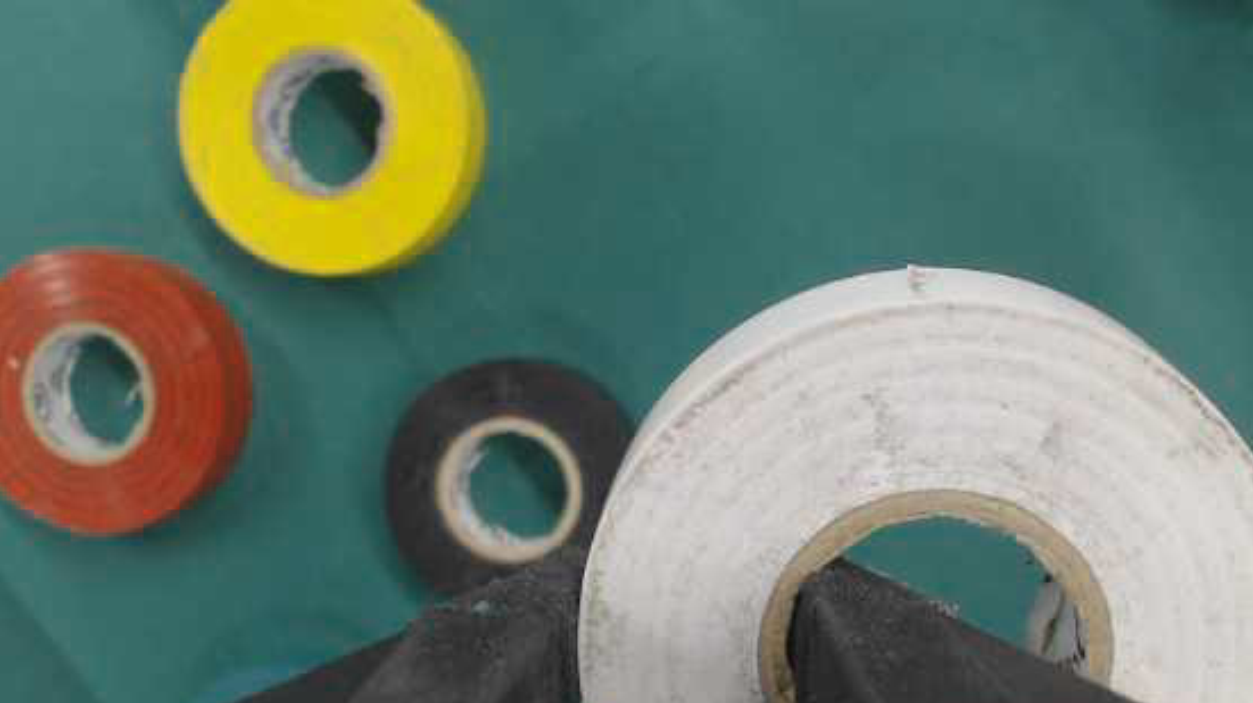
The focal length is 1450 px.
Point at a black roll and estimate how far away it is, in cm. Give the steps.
Pixel: (490, 397)
Opposite edges: (388, 505), (628, 421)
Apparent size = √((628 − 388)² + (505 − 421)²) = 254 px
Actual size ≈ 6.7 cm
Depth = focal length × actual size / apparent size = 1450 × 6.7 / 254 = 38.2 cm
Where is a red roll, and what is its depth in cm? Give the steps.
Pixel: (80, 483)
Opposite edges: (106, 253), (106, 533)
Apparent size = 533 − 253 = 280 px
Actual size ≈ 7.4 cm
Depth = focal length × actual size / apparent size = 1450 × 7.4 / 280 = 38.3 cm
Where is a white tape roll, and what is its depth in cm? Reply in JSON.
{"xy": [908, 392], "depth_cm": 13.3}
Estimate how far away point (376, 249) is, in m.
0.367
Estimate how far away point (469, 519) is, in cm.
38.0
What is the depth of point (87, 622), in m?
0.410
